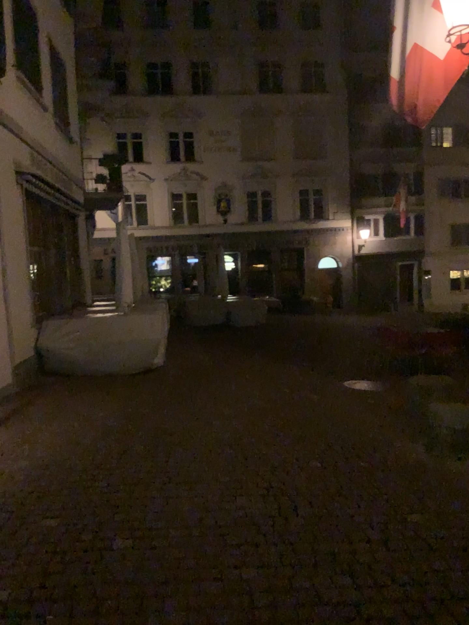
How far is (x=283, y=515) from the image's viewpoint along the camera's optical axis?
3258 mm

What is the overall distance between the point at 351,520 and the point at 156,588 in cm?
129

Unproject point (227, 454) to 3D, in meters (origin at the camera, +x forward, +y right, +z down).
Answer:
(4.38, -0.05, 1.24)

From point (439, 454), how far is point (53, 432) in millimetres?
3456

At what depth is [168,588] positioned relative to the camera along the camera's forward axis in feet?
8.20

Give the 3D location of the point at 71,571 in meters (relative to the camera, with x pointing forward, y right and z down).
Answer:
(2.67, -0.83, 1.36)

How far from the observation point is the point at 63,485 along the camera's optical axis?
3730 millimetres

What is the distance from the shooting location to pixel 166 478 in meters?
3.85

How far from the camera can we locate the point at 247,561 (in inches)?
107

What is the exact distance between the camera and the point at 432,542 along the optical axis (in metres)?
2.89

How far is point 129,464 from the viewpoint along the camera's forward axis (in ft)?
13.6

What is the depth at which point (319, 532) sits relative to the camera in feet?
9.96

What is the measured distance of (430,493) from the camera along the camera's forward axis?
356 centimetres

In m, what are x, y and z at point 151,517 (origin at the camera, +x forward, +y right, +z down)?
(3.23, -0.51, 1.31)
